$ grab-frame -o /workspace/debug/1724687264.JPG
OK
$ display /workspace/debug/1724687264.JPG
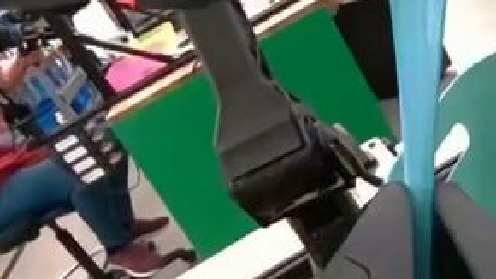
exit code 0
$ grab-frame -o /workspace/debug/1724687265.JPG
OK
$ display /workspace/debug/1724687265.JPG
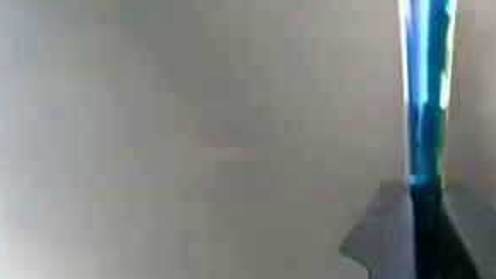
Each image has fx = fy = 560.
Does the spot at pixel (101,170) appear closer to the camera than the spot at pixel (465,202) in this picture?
No.

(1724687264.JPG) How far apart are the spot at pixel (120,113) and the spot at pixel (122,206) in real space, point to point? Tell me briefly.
Roughly 61 cm.

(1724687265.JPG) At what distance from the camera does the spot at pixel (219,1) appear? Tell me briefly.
Close to 22 cm.

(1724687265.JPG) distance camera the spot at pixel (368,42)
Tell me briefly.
It's roughly 20 cm from the lens.

